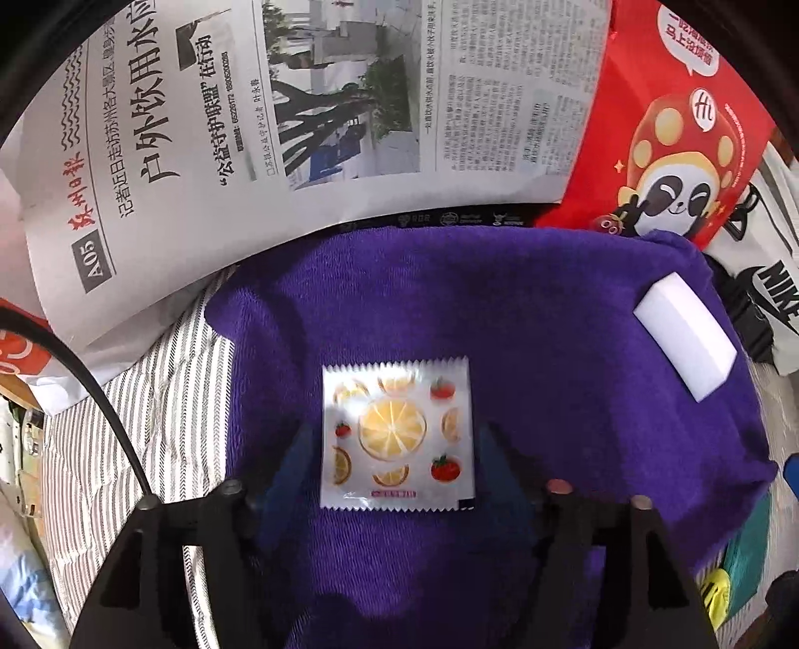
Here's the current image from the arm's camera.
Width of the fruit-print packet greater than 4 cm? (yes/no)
Yes
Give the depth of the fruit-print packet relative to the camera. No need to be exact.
Roughly 13 cm
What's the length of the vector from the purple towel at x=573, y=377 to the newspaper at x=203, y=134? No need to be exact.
Roughly 21 cm
